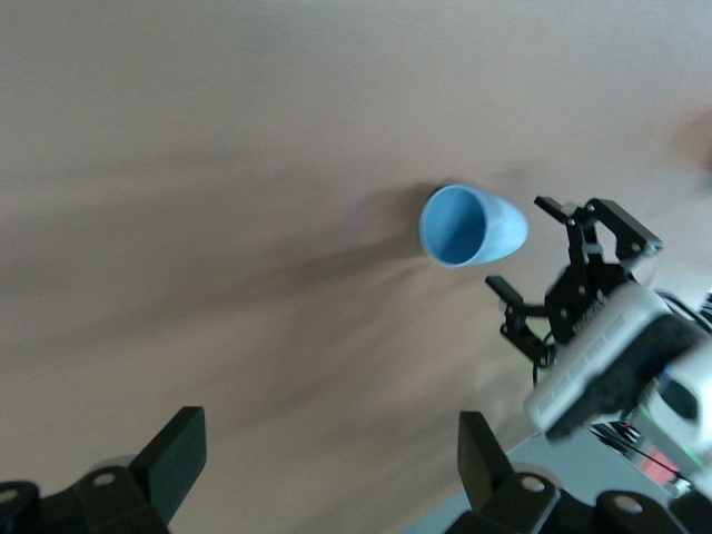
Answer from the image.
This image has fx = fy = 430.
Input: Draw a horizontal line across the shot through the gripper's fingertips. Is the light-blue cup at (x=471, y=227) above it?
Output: Yes.
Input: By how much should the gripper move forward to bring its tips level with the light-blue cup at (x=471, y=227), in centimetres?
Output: Around 28.5 centimetres forward.
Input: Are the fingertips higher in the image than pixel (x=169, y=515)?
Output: Yes.
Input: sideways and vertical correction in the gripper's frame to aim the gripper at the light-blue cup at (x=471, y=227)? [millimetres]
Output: Move 124 millimetres to the right and 83 millimetres up.
